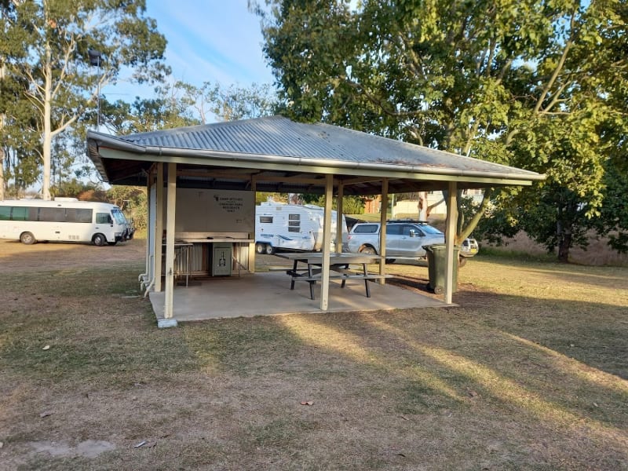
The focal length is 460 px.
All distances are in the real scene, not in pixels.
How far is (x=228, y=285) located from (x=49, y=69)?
28.5 meters

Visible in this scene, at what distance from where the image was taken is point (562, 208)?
2034 cm

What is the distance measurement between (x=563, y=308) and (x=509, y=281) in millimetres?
3813

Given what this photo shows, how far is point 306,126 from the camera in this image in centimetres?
955

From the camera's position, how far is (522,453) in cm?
318

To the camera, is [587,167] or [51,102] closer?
[587,167]

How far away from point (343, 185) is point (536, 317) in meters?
5.62

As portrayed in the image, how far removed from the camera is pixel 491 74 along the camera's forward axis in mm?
11734

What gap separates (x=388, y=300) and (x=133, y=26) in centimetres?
3081

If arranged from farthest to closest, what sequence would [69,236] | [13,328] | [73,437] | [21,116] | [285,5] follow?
1. [21,116]
2. [69,236]
3. [285,5]
4. [13,328]
5. [73,437]

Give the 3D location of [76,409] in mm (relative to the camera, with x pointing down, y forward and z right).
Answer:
(1413, 3703, -1930)

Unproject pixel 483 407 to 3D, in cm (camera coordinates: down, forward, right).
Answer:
(148, 393, 146)

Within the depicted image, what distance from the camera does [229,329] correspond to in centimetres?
630

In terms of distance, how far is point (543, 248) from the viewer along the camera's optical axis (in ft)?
75.2

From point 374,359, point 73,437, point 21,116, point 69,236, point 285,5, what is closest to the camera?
point 73,437

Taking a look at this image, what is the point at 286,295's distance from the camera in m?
8.88

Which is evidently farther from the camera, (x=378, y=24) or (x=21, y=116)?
(x=21, y=116)

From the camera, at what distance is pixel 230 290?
9211 millimetres

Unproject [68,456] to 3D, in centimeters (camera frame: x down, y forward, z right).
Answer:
(145, 299, -161)

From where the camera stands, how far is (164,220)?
34.1ft

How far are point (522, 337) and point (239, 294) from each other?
4992 mm

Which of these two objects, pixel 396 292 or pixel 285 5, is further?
pixel 285 5

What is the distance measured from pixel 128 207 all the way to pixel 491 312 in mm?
33307
